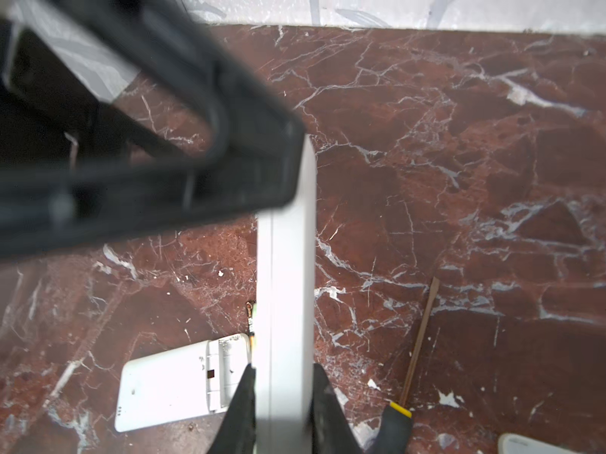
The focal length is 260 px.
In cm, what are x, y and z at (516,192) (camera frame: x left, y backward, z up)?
(-18.9, -24.7, 2.9)

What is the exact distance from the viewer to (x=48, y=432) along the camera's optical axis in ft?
0.760

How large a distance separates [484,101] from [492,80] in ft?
0.111

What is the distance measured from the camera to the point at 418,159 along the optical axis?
285 millimetres

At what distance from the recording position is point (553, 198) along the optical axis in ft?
0.782

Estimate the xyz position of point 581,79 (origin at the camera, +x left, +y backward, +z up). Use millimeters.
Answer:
(-278, -286, 140)

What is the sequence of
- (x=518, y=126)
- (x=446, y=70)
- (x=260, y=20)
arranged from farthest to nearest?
1. (x=260, y=20)
2. (x=446, y=70)
3. (x=518, y=126)

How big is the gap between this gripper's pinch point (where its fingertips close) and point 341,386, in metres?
0.135

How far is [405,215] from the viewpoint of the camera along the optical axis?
0.259m

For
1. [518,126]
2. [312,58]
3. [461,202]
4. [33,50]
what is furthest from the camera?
[312,58]

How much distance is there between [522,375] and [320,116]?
1.017ft

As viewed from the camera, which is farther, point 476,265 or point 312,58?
point 312,58

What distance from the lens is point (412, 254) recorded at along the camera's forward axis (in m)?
0.240

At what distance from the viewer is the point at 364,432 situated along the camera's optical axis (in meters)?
0.189

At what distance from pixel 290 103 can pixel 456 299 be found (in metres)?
0.309

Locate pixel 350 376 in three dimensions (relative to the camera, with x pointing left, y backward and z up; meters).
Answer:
(-0.036, -0.206, -0.111)

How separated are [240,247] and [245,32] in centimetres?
45.2

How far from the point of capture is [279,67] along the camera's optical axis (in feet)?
1.395

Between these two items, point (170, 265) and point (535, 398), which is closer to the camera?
point (535, 398)

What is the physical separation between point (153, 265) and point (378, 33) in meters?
0.447

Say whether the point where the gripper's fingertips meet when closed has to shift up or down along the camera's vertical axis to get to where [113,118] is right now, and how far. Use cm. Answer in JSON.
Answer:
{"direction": "up", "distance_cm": 10.1}

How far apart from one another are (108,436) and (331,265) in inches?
10.06

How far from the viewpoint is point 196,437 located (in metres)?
0.207

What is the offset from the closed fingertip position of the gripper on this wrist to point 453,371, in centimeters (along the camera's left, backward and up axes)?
(-11.8, -10.3, -4.7)

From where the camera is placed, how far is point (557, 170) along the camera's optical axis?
24.8 centimetres

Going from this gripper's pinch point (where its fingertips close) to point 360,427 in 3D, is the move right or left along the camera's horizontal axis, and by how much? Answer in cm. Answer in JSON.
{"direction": "right", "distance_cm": 5.0}

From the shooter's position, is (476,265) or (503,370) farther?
(476,265)
